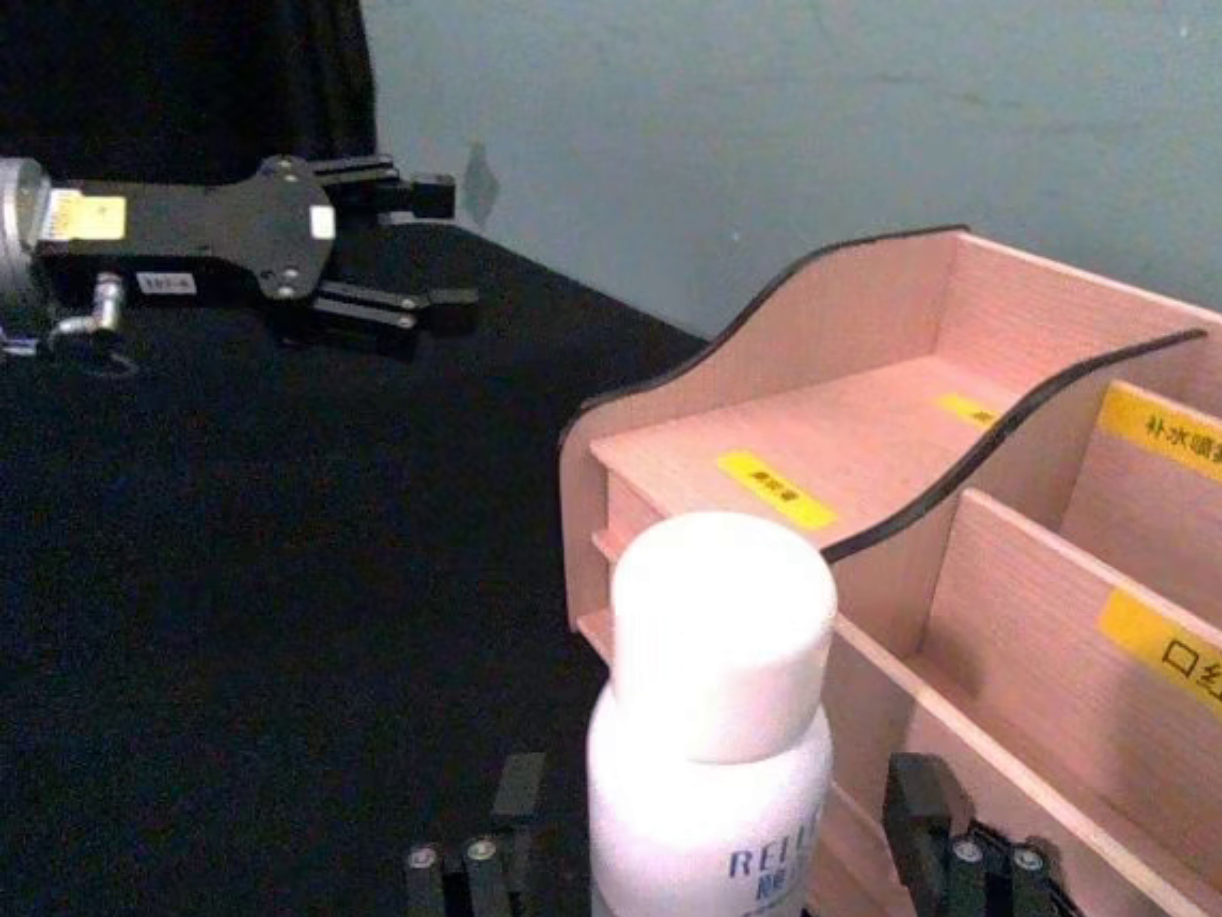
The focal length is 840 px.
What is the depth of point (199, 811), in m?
0.260
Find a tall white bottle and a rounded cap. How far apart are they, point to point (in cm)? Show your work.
Tall white bottle: pixel (710, 732), depth ≈ 12.7 cm
Rounded cap: pixel (723, 599), depth ≈ 12.5 cm
Gap in the image plane ≈ 2.0 cm
Depth gap = 12.7 − 12.5 = 0.2 cm
Distance = √(gap in the image plane² + depth gap²) = √(2.0² + 0.2²) = 2.0 cm
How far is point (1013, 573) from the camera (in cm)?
22.5
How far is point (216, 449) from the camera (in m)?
0.445
